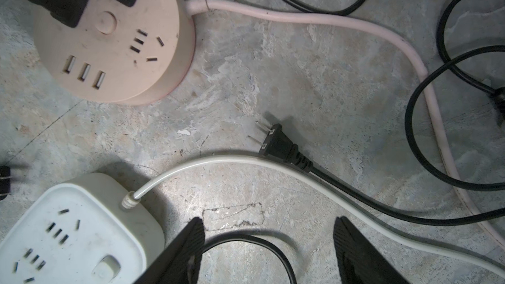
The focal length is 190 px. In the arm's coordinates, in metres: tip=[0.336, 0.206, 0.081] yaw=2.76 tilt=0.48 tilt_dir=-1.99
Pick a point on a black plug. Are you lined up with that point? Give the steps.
Black plug: pixel (280, 148)
Going straight down, the gripper lands at: (263, 182)
Error right in the picture: about 0.013 m
Error up in the picture: about 0.030 m
Picture right, in the arm's axes = (cos(yaw), sin(yaw)) = (cos(2.76), sin(2.76)) = (-0.928, 0.372)
Picture up, in the arm's axes = (-sin(yaw), cos(yaw)) = (-0.372, -0.928)
Move = error right * picture right + error up * picture up = 0.013 * (-0.928, 0.372) + 0.030 * (-0.372, -0.928) = (-0.023, -0.023) m
Goal = tip + move = (0.336, 0.206) + (-0.023, -0.023) = (0.313, 0.183) m
Distance to move = sqrt((-0.023)^2 + (-0.023)^2) = 0.033 m
Lined up (within 0.02 m)? 0.033 >= 0.02, so no
